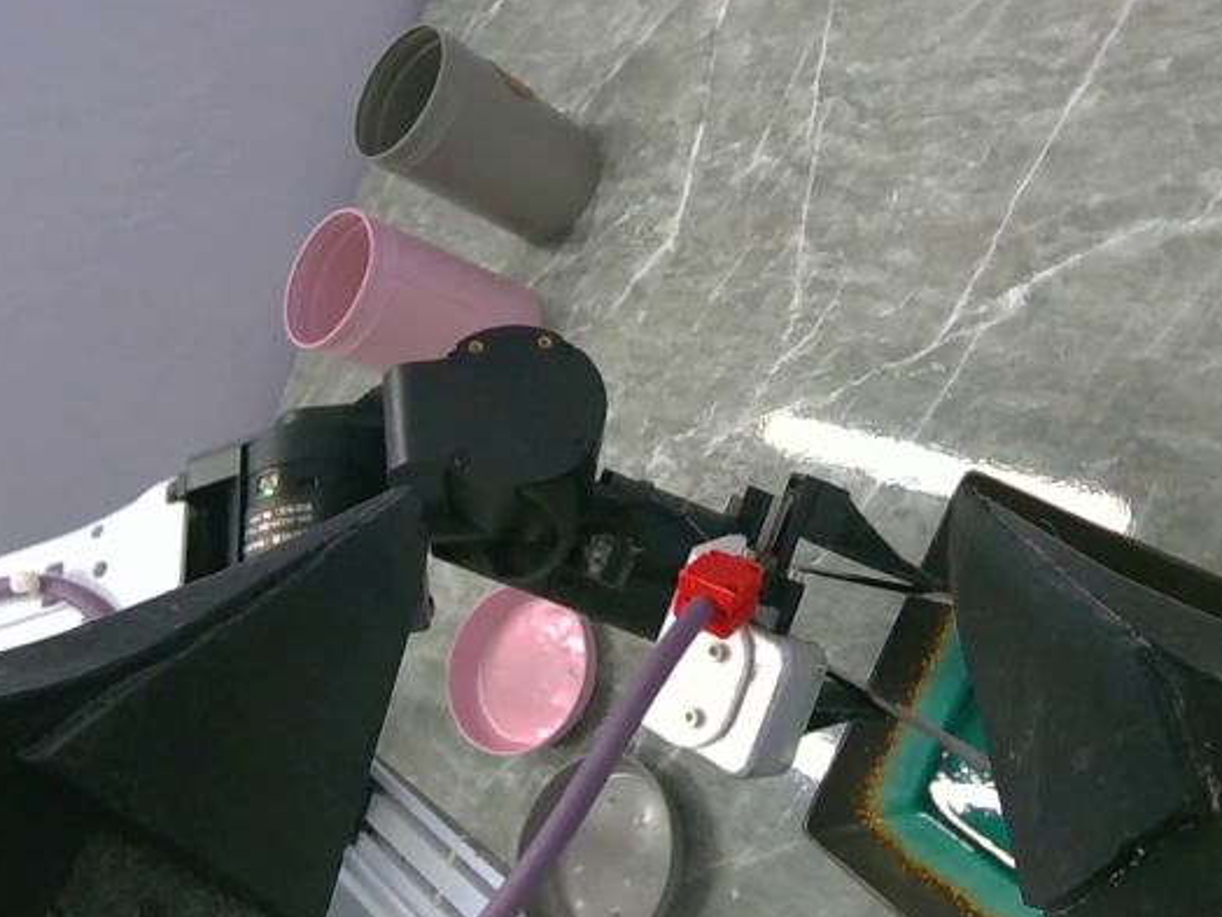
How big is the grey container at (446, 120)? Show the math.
Physical size ≈ 18.4 cm
Opposite edges: (369, 78), (592, 189)
Apparent size = sqrt((592 - 369)^2 + (189 - 78)^2) = 249 px
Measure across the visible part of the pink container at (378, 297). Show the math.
Physical size ≈ 9.5 cm
Opposite edges: (381, 370), (437, 249)
Apparent size = sqrt((437 - 381)^2 + (370 - 249)^2) = 133 px
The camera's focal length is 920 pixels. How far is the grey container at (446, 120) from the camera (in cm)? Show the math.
Distance from the camera = focal length * physical size / apparent size = 920 * 18.4 / 249 = 68.0 cm
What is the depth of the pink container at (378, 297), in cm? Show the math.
Distance from the camera = focal length * physical size / apparent size = 920 * 9.5 / 133 = 65.7 cm
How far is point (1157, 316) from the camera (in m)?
0.452
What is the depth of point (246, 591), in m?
0.098
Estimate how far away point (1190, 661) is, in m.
0.079
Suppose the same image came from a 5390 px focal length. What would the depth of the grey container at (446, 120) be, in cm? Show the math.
Distance from the camera = focal length * physical size / apparent size = 5390 * 18.4 / 249 = 398.3 cm
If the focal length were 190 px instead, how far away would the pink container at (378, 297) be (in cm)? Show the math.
Distance from the camera = focal length * physical size / apparent size = 190 * 9.5 / 133 = 13.6 cm
